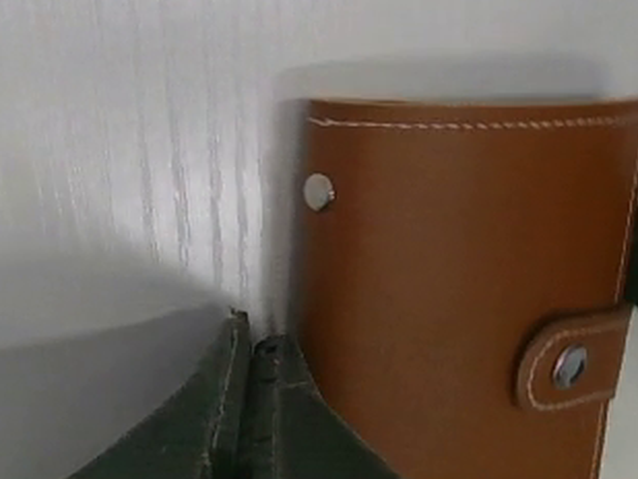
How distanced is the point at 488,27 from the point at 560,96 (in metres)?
0.026

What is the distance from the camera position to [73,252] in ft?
0.427

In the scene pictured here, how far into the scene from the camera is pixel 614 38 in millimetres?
178

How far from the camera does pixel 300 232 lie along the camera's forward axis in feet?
0.492

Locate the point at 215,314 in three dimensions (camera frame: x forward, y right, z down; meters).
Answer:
(0.146, -0.019, 0.014)

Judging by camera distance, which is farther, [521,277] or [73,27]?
[521,277]

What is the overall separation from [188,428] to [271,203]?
2.34 inches

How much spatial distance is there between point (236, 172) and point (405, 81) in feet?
0.124

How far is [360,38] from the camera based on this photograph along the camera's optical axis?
0.480 ft

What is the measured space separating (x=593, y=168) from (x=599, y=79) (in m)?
0.033

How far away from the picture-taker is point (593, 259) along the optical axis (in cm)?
16.2

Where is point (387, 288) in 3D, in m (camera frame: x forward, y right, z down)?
(0.143, 0.012, 0.009)

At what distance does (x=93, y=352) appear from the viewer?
13.6 centimetres

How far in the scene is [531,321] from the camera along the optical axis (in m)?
0.158

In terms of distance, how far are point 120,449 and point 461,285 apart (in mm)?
78

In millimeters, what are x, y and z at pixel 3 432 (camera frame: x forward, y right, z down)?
(132, -52, 32)

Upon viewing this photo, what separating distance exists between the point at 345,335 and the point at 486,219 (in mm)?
33

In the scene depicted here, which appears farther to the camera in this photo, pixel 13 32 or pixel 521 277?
pixel 521 277

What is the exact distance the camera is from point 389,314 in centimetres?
14.5

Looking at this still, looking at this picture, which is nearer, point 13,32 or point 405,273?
point 13,32

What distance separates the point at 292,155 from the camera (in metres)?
0.146
